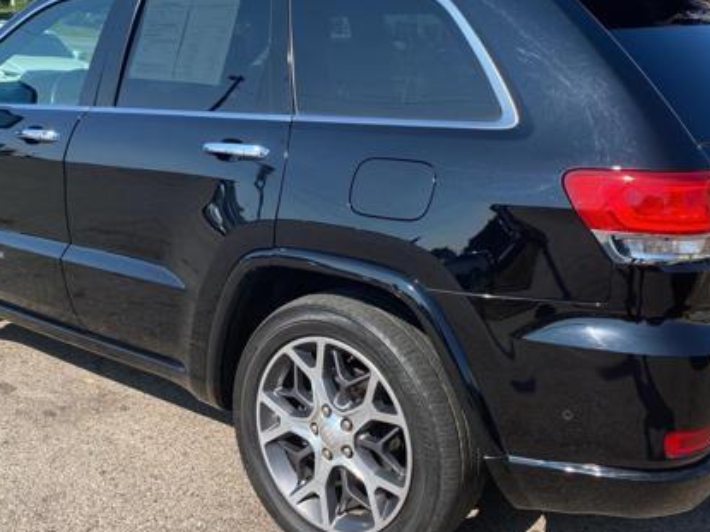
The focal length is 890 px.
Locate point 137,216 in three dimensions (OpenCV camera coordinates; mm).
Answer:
(-779, -178, 3156)

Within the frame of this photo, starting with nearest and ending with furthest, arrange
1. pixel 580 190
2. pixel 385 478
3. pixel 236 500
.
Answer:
pixel 580 190 < pixel 385 478 < pixel 236 500

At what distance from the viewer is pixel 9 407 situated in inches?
149

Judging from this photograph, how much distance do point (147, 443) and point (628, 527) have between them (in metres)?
1.81

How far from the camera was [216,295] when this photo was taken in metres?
2.94

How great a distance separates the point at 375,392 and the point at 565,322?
652mm

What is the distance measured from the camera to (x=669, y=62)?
246cm

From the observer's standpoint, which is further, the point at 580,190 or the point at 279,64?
the point at 279,64

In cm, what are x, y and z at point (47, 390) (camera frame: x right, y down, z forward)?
(-138, 56, 398)

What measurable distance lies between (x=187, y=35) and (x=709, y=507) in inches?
101

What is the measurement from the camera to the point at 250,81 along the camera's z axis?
2.97m

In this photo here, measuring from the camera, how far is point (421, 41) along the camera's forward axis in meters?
2.60

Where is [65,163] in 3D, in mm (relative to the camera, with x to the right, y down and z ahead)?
(-1123, -398, 3400)

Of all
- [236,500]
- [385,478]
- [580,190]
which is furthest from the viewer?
[236,500]

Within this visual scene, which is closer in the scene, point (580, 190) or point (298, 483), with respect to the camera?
point (580, 190)

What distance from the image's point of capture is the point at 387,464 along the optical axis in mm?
2687

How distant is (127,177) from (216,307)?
621mm

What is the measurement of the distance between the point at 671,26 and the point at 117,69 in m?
2.00

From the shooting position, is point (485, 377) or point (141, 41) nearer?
point (485, 377)

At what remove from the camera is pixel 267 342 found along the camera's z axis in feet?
9.26

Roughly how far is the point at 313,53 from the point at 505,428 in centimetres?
132

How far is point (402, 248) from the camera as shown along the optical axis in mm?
2440

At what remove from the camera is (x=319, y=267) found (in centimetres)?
263
